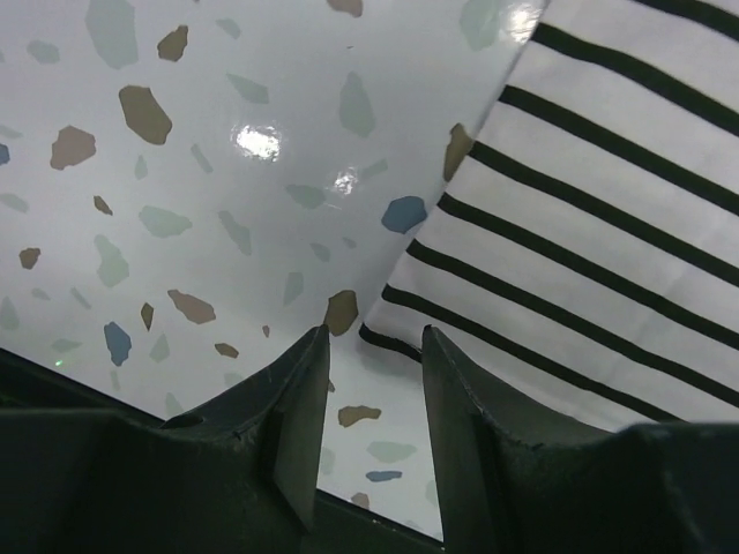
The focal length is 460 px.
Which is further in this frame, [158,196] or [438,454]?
[158,196]

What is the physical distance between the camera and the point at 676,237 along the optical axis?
0.145 m

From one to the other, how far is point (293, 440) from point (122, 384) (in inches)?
6.08

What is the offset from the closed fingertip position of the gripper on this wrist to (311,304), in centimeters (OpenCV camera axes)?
(-2.4, -1.0, 2.5)

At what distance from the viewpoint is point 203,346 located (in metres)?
0.190

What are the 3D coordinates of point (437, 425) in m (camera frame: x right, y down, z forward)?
(0.015, 0.036, 0.116)

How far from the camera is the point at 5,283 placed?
0.193 metres

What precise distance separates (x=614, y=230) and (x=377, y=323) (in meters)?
0.088

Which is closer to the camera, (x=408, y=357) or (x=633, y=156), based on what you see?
(x=633, y=156)

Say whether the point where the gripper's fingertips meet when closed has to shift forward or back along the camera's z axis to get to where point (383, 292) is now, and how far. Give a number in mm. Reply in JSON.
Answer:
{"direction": "forward", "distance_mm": 19}

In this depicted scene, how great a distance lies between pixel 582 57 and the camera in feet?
0.428

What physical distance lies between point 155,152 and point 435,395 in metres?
0.129

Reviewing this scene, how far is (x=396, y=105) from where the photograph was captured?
143 millimetres

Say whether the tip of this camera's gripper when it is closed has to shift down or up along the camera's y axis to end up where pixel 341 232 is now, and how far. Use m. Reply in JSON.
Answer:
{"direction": "up", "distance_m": 0.036}

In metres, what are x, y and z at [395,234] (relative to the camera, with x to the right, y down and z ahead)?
(0.006, -0.017, 0.159)

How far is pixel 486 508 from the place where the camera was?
0.063 meters

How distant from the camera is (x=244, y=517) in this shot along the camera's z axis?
0.062m

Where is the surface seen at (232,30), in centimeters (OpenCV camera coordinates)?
(-4.6, -8.0, 14.2)

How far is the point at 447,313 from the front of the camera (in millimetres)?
167

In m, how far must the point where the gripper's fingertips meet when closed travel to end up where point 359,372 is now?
0.038

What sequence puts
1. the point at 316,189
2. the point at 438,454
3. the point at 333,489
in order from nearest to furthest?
the point at 438,454
the point at 316,189
the point at 333,489

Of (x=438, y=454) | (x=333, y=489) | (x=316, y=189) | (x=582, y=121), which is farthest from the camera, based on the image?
(x=333, y=489)

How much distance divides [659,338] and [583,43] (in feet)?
0.333

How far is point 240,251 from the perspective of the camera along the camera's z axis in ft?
0.559

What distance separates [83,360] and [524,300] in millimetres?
192

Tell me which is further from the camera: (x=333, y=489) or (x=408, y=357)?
(x=333, y=489)

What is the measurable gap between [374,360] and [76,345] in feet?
0.441
